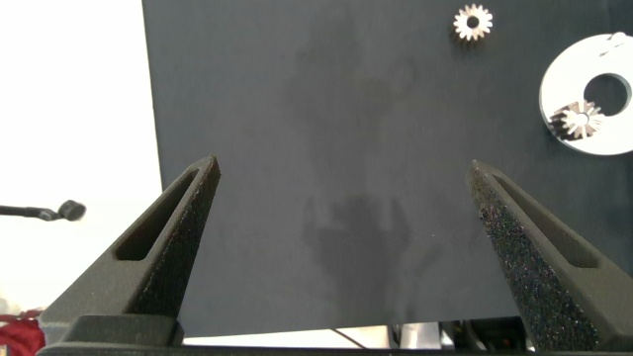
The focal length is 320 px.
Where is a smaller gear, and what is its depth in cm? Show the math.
Location: (473, 20)
Opposite edges: (454, 27), (491, 18)
Span in pixels = sqrt((491 - 454)**2 + (27 - 18)**2) = 38 px
Physical span ~ 4.3 cm
Depth = focal length * physical span / span in pixels = 320 * 4.3 / 38 = 36.2 cm
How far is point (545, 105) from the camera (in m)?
0.378
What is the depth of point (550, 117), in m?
0.375
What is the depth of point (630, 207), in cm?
37.2
